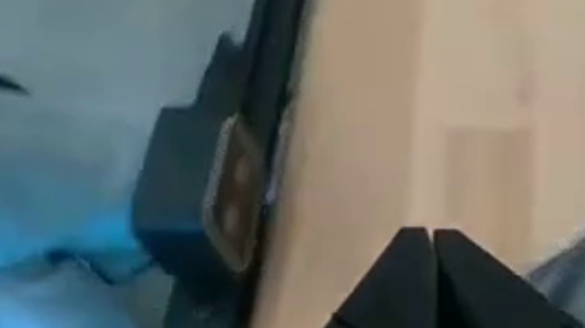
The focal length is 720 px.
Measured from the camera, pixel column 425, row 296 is 3 in away.
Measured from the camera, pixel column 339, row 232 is 11 in away.
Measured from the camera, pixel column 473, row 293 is 3 in away.
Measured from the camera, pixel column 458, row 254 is 4 in away.
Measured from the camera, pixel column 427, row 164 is 11 in away.
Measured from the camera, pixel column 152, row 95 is 53 in away.
